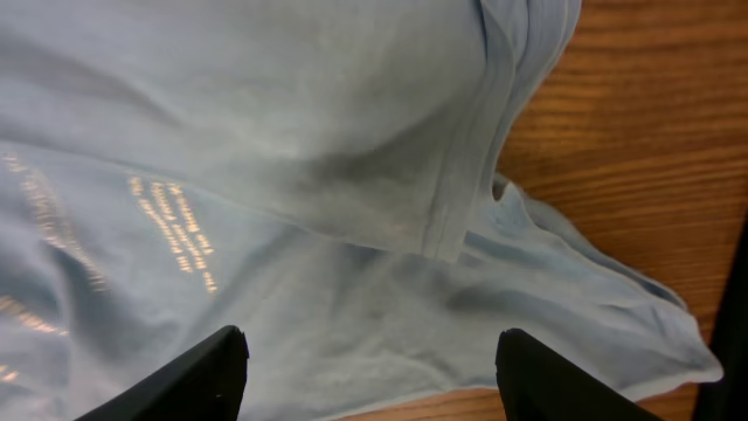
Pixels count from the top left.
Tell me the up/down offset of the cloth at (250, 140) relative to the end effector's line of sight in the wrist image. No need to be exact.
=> 25 mm up.
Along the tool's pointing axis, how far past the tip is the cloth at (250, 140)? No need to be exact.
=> Around 108 mm.
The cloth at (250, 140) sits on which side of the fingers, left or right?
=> Left.
